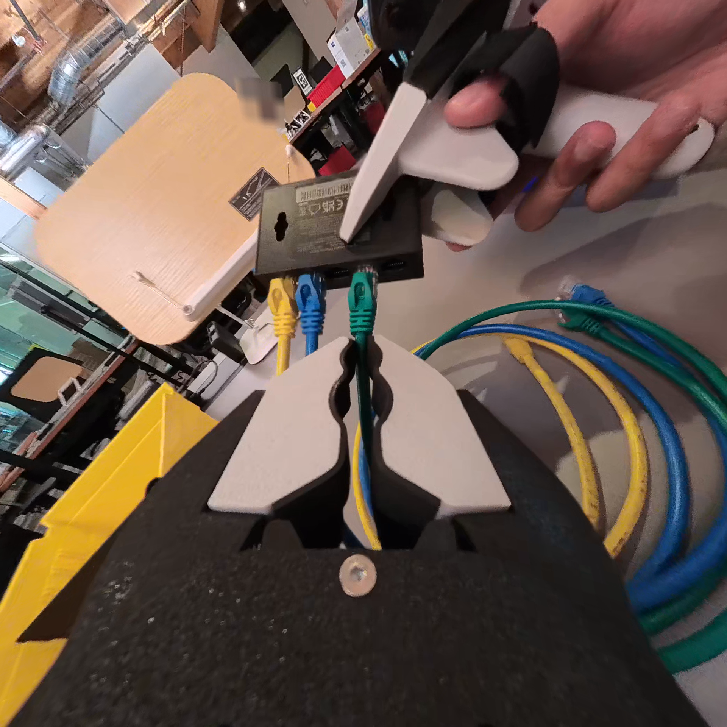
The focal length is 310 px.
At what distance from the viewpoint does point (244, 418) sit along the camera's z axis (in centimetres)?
8.4

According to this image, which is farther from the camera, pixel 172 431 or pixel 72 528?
pixel 72 528

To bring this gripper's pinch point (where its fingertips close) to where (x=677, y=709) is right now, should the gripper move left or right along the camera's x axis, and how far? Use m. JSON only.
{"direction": "right", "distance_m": 0.042}

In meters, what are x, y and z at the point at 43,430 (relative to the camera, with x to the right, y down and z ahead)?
(-2.154, 0.452, 2.052)

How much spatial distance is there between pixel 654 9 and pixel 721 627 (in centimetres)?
21.7

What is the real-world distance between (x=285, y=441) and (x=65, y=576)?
433 millimetres

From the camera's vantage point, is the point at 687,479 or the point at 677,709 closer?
the point at 677,709

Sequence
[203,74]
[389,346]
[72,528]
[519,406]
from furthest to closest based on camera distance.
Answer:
1. [203,74]
2. [72,528]
3. [519,406]
4. [389,346]

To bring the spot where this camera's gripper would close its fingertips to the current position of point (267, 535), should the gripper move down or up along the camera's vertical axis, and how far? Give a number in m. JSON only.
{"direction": "down", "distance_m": 0.043}

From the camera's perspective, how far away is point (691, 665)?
98mm

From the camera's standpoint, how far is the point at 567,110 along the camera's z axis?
141 mm

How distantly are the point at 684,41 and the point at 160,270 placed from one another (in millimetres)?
501

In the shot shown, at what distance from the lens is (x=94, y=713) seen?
37mm

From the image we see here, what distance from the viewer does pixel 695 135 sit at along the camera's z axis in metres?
0.130

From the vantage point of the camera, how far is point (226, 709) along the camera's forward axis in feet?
0.122

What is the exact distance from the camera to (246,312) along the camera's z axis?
2.989m

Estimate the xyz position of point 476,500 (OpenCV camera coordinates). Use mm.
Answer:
(24, 29, 64)

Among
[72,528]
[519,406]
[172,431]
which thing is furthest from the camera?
[72,528]

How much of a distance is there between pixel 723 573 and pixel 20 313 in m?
6.759

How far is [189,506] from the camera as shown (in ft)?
0.206

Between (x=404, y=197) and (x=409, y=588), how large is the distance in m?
0.148

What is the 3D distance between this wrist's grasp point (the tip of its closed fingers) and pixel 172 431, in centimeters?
24.8

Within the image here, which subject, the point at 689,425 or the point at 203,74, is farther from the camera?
the point at 203,74

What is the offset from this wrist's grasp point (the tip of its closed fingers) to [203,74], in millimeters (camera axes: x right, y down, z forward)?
(-218, -389, 277)

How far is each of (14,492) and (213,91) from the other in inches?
158.71

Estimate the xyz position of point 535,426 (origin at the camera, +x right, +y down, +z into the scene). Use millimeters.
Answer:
(104, 38, 184)

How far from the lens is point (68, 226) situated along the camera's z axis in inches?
15.87
